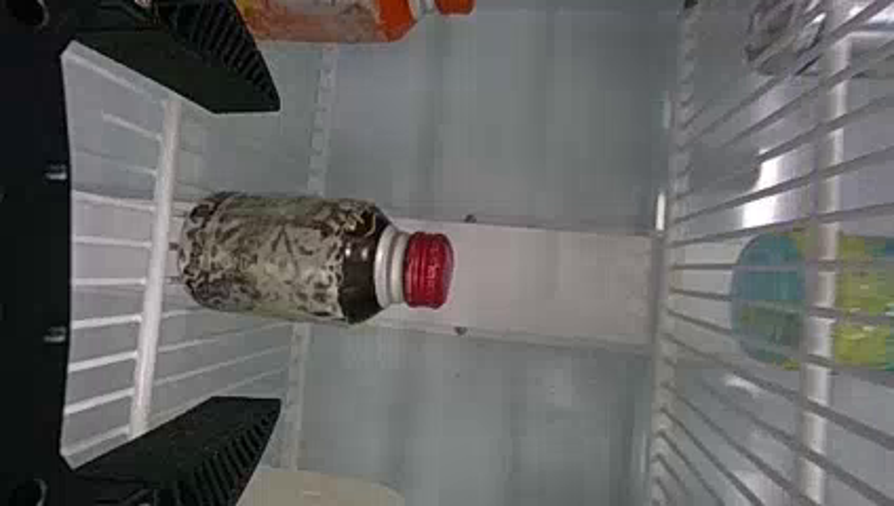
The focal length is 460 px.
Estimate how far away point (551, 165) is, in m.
0.366
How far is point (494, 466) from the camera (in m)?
0.370
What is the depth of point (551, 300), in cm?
35.7
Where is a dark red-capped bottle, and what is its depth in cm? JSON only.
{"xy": [268, 256], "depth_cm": 20.9}
